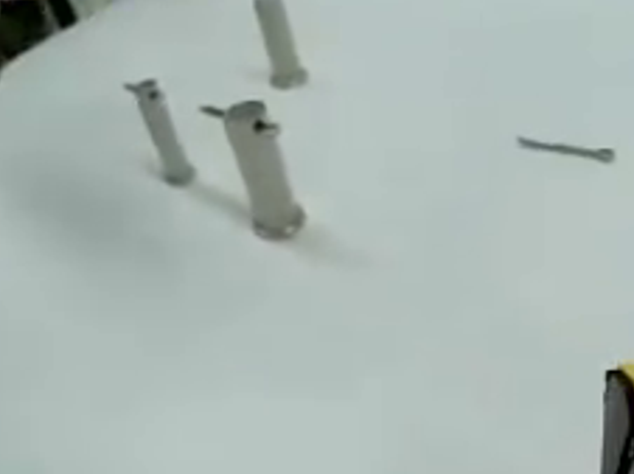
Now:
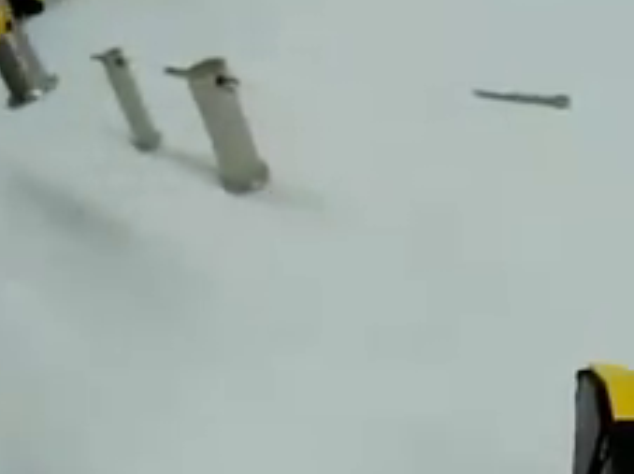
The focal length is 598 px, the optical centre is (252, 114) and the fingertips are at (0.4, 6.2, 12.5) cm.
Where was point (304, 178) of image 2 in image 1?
[339, 225]
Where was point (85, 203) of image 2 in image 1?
[114, 231]
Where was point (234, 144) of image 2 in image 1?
[269, 189]
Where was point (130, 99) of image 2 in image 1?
[162, 132]
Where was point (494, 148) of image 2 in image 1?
[532, 197]
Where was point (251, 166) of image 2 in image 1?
[286, 212]
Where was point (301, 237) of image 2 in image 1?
[335, 284]
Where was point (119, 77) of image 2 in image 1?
[151, 109]
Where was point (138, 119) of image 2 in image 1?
[171, 153]
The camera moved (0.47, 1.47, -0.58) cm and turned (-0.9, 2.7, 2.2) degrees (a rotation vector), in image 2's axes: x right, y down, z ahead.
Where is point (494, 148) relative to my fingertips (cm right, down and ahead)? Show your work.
In image 1: (532, 197)
Lens distortion: too large to triangulate
Estimated depth: about 26.3 cm
Right of the camera: about 11.3 cm
Down from the camera: about 1.6 cm
Offset = (right, down, depth) - fingertips = (11.3, 1.6, 26.3) - (0.4, 6.2, 12.5) = (10.9, -4.6, 13.8) cm
Between the fingers? no
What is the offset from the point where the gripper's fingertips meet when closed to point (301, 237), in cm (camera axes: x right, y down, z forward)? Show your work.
In image 1: (335, 284)
Lens distortion: too large to triangulate
Estimated depth: about 25.4 cm
Right of the camera = (x - centre x) * depth / focal length = (301 - 252) * 25.4 / 598 = 2.1 cm
Down from the camera = (y - centre y) * depth / focal length = (237 - 114) * 25.4 / 598 = 5.2 cm
Offset = (right, down, depth) - fingertips = (2.1, 5.2, 25.4) - (0.4, 6.2, 12.5) = (1.7, -1.0, 12.9) cm
Between the fingers? no
